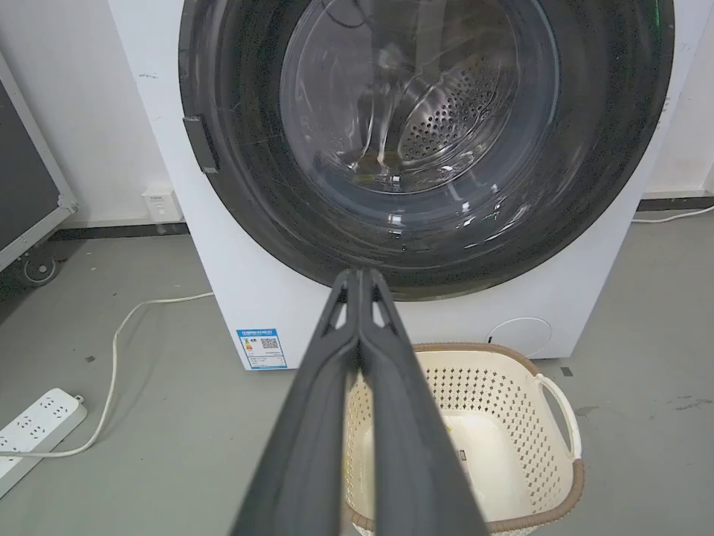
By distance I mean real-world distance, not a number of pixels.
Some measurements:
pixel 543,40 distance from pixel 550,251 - 9.4 in.
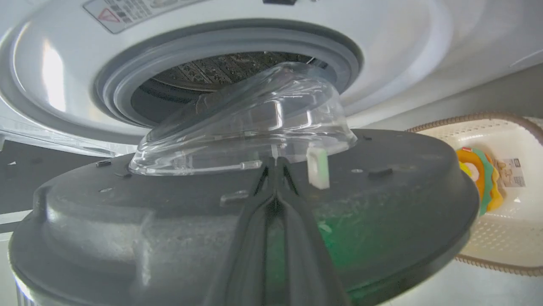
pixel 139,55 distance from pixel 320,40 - 5.1 in.
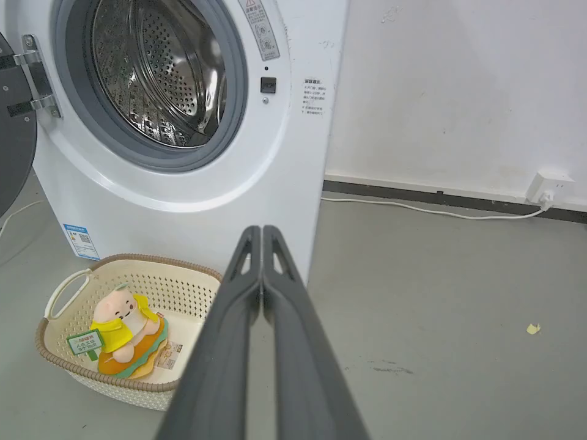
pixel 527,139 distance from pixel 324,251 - 26.4 in.
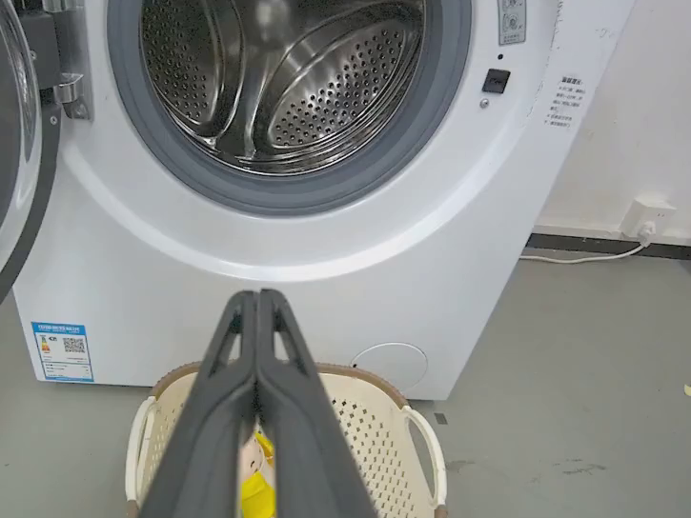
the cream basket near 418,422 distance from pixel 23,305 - 19.2 in.
